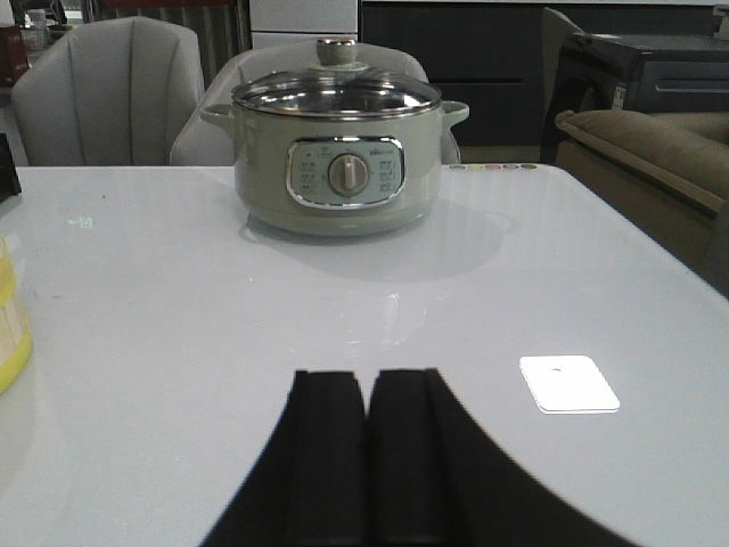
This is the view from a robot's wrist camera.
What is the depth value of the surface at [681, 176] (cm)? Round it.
118 cm.

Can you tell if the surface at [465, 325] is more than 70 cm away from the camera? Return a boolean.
False

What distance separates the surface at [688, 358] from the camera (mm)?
436 mm from the camera.

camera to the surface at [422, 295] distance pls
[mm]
514 mm from the camera.

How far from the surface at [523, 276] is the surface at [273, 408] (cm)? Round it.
~29 cm

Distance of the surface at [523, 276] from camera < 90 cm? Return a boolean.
True

